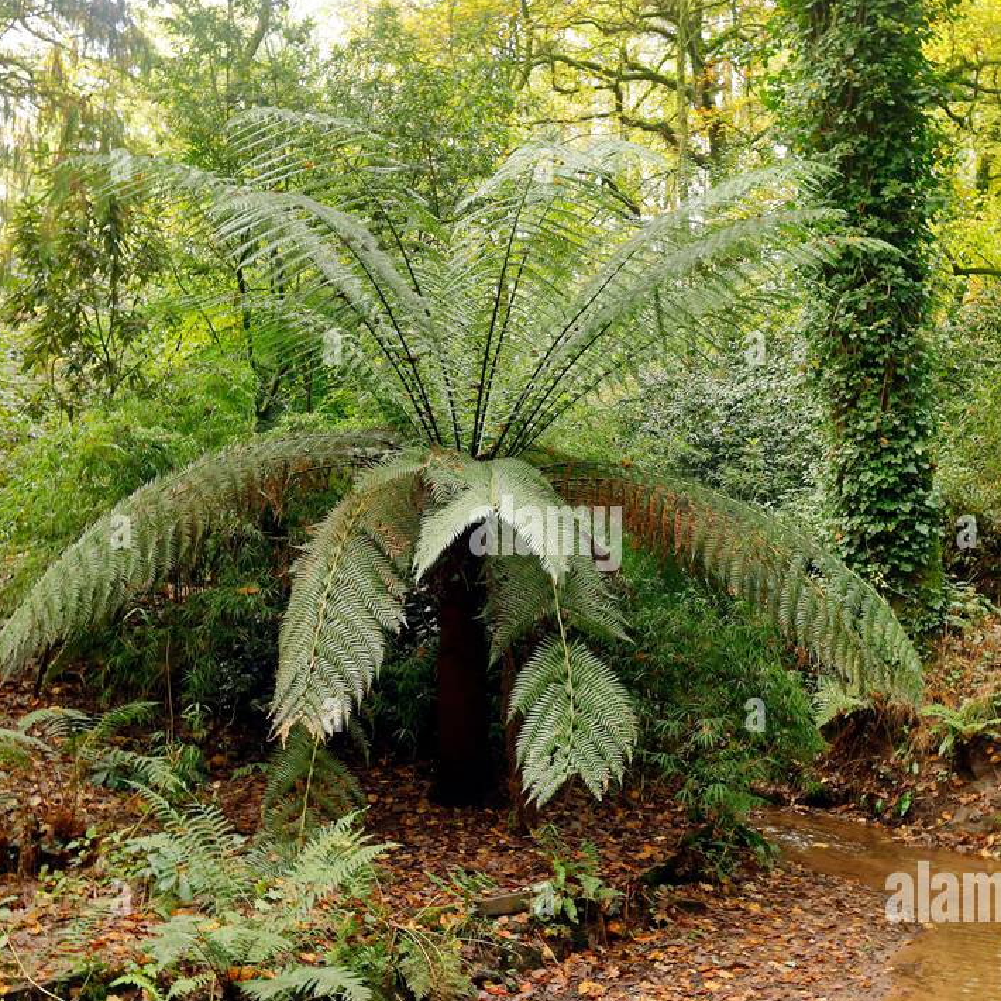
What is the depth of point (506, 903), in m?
4.41
